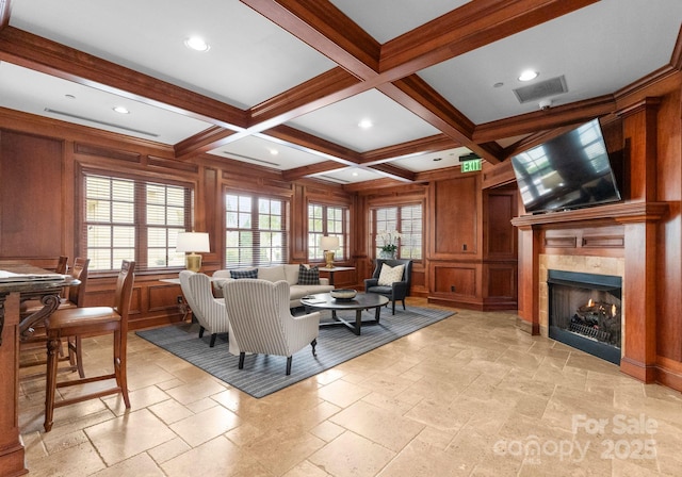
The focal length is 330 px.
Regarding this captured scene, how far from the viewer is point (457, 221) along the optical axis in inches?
262

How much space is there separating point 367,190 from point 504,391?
5.88 meters

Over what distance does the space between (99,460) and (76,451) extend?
0.20 metres

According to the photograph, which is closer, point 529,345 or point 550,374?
point 550,374

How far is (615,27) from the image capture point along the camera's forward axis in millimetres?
2223

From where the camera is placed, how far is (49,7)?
6.91 ft

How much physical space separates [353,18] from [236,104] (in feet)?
6.09

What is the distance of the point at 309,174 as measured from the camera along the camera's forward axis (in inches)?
251

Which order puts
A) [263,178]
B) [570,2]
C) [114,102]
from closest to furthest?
[570,2]
[114,102]
[263,178]

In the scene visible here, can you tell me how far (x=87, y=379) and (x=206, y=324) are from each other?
1.49 meters

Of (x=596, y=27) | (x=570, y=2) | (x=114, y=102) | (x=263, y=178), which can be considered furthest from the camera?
(x=263, y=178)

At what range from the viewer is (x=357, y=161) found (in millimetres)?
5402

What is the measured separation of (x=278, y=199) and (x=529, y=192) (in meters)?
4.51

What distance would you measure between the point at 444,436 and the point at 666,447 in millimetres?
1336

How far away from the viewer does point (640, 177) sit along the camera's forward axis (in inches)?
120

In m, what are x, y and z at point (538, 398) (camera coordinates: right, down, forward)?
(1.58, 1.28, 2.64)

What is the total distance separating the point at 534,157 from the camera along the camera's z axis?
12.7 feet

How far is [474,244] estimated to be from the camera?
6.40 metres

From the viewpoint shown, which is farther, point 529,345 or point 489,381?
point 529,345

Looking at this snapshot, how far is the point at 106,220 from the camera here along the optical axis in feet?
15.0

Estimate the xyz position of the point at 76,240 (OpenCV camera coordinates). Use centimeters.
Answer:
(-343, 2, 427)

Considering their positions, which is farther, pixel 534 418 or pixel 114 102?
pixel 114 102

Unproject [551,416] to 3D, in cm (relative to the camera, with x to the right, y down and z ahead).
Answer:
(151, 128, 237)
